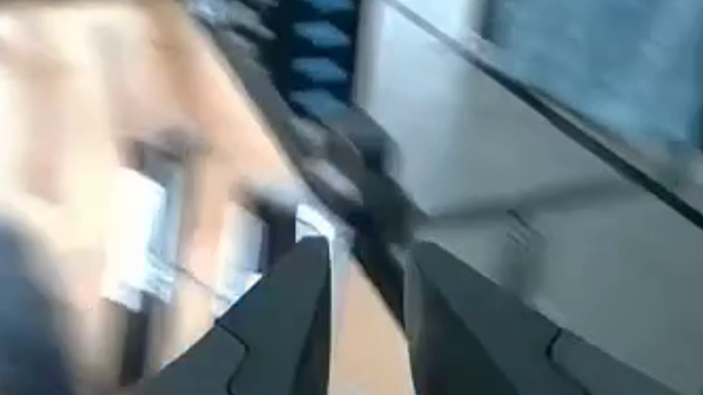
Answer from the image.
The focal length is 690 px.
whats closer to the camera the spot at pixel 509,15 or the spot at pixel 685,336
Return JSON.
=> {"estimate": "spot at pixel 685,336"}
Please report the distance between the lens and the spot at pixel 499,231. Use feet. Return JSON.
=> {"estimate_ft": 6.1}
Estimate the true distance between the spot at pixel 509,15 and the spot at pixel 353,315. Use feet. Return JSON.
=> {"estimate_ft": 7.9}
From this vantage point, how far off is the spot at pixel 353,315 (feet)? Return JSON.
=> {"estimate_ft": 1.0}
